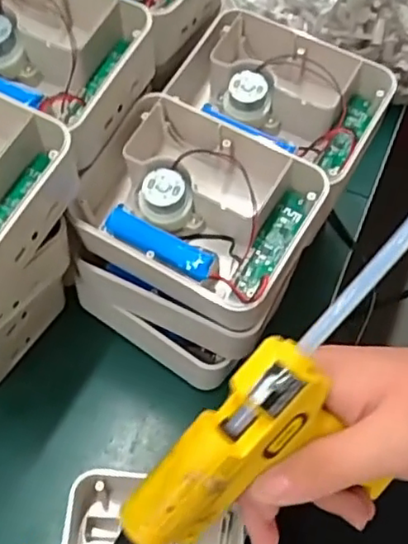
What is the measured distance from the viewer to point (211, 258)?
0.348 metres

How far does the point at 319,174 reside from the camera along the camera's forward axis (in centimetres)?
35.3

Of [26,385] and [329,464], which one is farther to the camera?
[26,385]

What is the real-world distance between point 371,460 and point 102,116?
0.757 feet

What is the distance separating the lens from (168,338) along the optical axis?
0.395 m

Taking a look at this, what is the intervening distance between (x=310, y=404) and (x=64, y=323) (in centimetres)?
22.2

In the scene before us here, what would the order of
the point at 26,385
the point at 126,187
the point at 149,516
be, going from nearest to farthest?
1. the point at 149,516
2. the point at 126,187
3. the point at 26,385

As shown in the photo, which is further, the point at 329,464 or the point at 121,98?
the point at 121,98

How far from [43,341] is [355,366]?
235 millimetres

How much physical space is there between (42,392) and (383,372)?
24.0cm

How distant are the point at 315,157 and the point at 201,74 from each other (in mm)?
98

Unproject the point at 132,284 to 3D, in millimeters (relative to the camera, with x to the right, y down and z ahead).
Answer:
(-43, 8, 369)

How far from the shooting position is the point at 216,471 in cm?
26.9

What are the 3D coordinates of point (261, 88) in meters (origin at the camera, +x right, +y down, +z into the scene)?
(0.036, -0.116, 0.405)

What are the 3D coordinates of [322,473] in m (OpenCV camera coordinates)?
(0.054, 0.092, 0.279)

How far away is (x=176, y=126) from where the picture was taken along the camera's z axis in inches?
15.40

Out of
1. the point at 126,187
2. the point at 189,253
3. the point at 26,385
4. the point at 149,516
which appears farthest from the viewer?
the point at 26,385

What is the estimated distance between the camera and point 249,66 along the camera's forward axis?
410 millimetres

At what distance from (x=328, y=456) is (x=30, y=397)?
0.233 meters

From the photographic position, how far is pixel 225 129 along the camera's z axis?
366 mm

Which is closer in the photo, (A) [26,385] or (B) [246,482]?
(B) [246,482]

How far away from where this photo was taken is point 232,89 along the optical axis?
402 millimetres

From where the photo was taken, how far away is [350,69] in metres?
0.413
